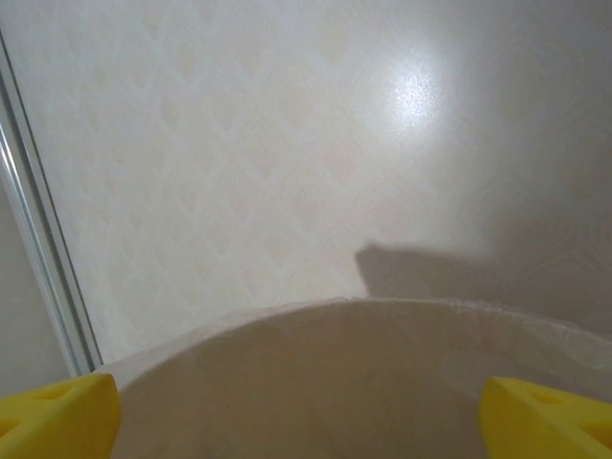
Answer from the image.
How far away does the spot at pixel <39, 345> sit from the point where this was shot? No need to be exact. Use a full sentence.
The spot at pixel <39, 345> has a depth from the camera of 585 millimeters.
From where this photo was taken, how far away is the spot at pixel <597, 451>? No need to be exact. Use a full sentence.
From the look of it, the spot at pixel <597, 451> is 61 millimeters from the camera.
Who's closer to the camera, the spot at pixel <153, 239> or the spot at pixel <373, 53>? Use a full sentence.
Between the spot at pixel <153, 239> and the spot at pixel <373, 53>, the one that comes first in depth is the spot at pixel <373, 53>.
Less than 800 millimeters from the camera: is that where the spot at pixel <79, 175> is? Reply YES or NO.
YES.
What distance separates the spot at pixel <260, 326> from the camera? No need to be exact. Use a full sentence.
The spot at pixel <260, 326> has a depth from the camera of 218 millimeters.
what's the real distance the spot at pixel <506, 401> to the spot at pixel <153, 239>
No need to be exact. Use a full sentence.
From the spot at pixel <506, 401> to the spot at pixel <153, 239> it is 391 millimeters.
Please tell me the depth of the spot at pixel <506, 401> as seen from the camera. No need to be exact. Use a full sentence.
From the viewpoint of this photo, the spot at pixel <506, 401> is 83 millimeters away.
